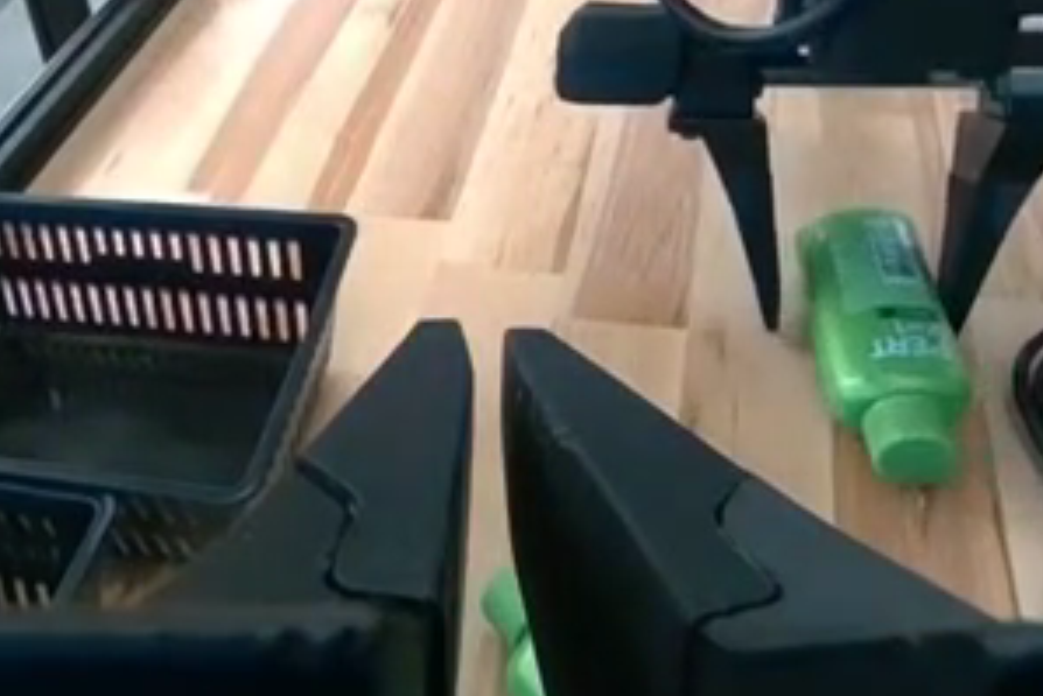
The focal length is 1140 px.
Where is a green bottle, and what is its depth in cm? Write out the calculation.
Location: (883, 344)
Opposite edges: (815, 366), (951, 332)
Size in the image = √((951 - 815)² + (366 - 332)²) = 140 px
Actual size ≈ 3.9 cm
Depth = focal length × actual size / size in the image = 1140 × 3.9 / 140 = 31.8 cm
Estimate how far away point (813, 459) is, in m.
0.331
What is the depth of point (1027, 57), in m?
0.319
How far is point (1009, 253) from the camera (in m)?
0.389
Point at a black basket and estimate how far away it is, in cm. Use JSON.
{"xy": [68, 341], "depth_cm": 40.7}
